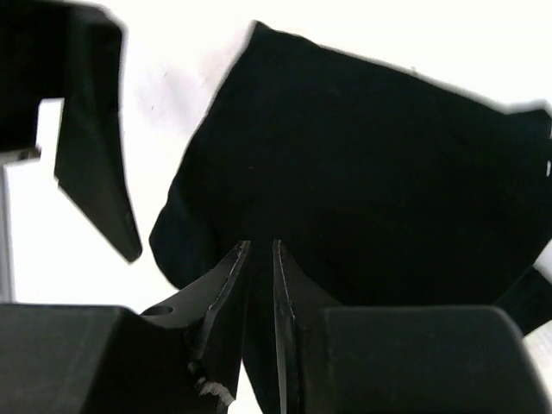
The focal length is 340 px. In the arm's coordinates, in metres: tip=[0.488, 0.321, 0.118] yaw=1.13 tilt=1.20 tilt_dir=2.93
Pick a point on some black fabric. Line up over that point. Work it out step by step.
Black fabric: at (405, 193)
Where the gripper would land: (325, 264)
Error right in the image ≈ 0.052 m
Error up in the image ≈ 0.038 m
Image right, in the arm's axes = (cos(yaw), sin(yaw)) = (cos(1.13), sin(1.13)) = (0.427, 0.904)
Image up, in the arm's axes = (-sin(yaw), cos(yaw)) = (-0.904, 0.427)
Move = error right · image right + error up · image up = 0.052 · (0.427, 0.904) + 0.038 · (-0.904, 0.427) = (-0.012, 0.063) m
New position = tip + move = (0.488, 0.321) + (-0.012, 0.063) = (0.476, 0.384) m
Distance to move = √((-0.012)² + 0.063²) = 0.064 m
Lined up already (within 0.02 m)? 0.064 ≥ 0.02, so no
